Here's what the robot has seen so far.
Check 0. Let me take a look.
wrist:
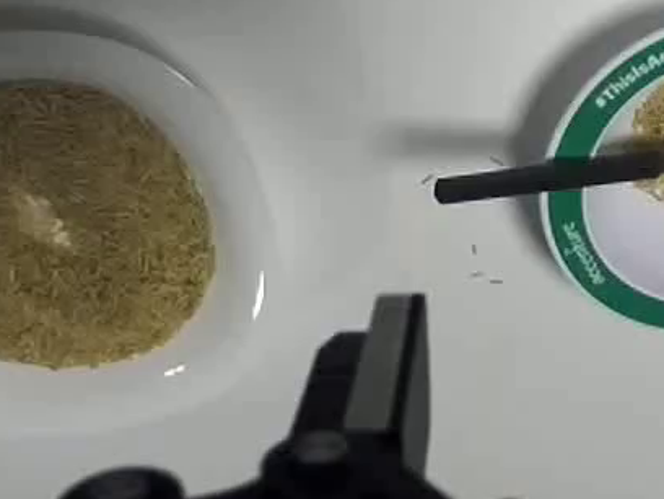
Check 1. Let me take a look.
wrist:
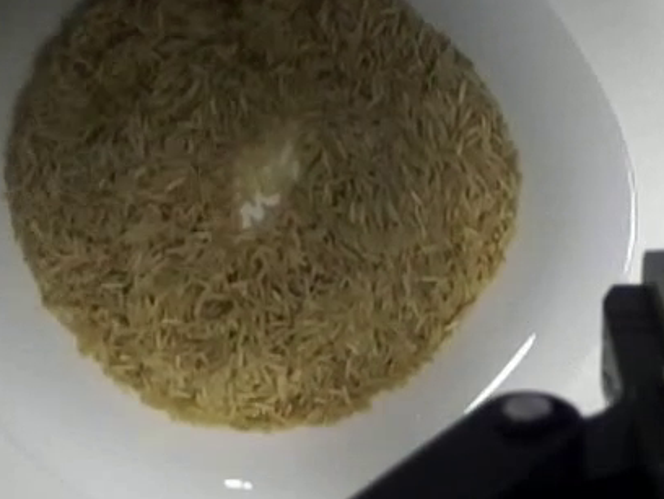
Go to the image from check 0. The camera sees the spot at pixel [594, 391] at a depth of 61 centimetres.
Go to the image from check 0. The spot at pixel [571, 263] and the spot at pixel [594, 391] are 13 centimetres apart.
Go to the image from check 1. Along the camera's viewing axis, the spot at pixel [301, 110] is 36 centimetres out.
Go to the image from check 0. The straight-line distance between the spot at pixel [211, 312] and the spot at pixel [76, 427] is 9 centimetres.
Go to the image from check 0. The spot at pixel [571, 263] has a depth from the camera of 51 centimetres.
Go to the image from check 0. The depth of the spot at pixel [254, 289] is 55 centimetres.
